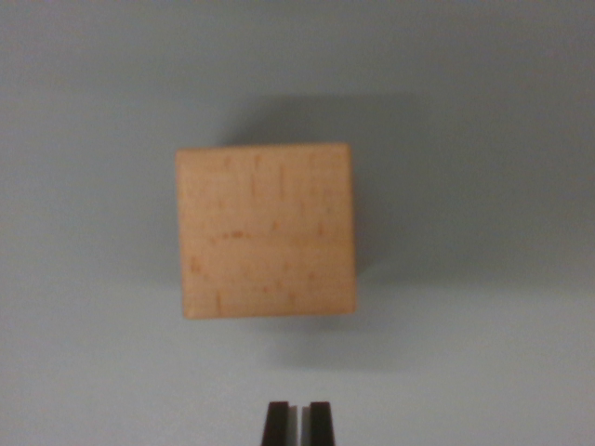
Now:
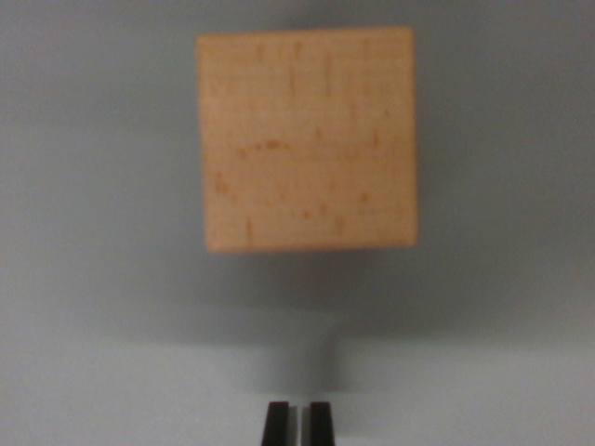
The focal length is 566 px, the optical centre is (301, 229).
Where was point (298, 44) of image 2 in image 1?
[258, 156]
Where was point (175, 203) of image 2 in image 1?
[161, 263]
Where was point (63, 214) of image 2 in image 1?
[65, 273]
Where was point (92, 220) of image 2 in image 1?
[90, 278]
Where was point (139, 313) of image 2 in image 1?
[130, 357]
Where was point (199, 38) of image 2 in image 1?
[178, 151]
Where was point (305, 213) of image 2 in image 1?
[263, 289]
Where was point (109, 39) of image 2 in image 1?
[105, 126]
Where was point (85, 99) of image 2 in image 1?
[84, 177]
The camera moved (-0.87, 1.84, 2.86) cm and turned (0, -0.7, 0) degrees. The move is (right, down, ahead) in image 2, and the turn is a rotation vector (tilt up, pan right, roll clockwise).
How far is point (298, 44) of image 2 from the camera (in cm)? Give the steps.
Same point in image 1: (258, 156)
Lens distortion: small
Corrected for the turn = (258, 156) rotated by (0, 0.7, 0) degrees = (265, 156)
Shift in y = 156 - 44 = 112 px
Pixels from centre = 156 - 229 = -73 px
Depth = (focal length * move down - pixels from centre * move ahead) / shift = (566 * 1.84 - (-73) * 2.86) / 112 = (1041.44 - (-208.78)) / 112 = 1250.22 / 112 = 11.2 cm
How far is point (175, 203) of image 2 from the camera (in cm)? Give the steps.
Same point in image 1: (161, 263)
Lens distortion: small
Corrected for the turn = (161, 263) rotated by (0, 0.7, 0) degrees = (168, 263)
Shift in y = 263 - 203 = 60 px
Pixels from centre = 263 - 229 = 34 px
Depth = (focal length * move down - pixels from centre * move ahead) / shift = (566 * 1.84 - 34 * 2.86) / 60 = (1041.44 - 97.24) / 60 = 944.2 / 60 = 15.7 cm
